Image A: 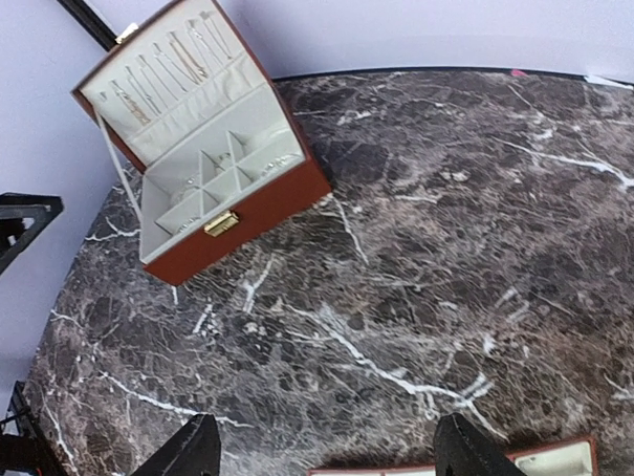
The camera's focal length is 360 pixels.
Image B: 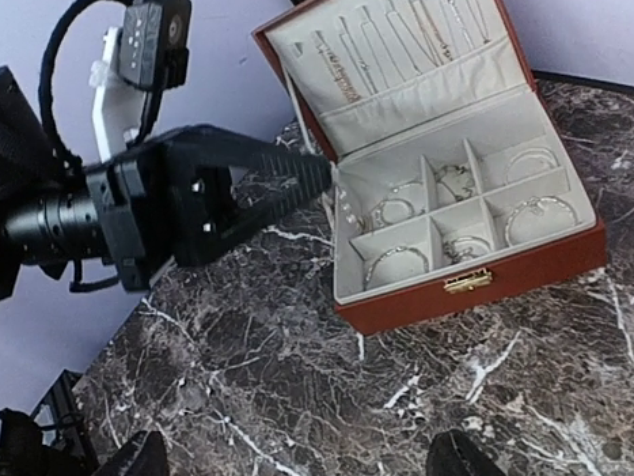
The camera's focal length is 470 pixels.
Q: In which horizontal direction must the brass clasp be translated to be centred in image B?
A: Left
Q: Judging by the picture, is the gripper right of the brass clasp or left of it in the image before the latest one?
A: Right
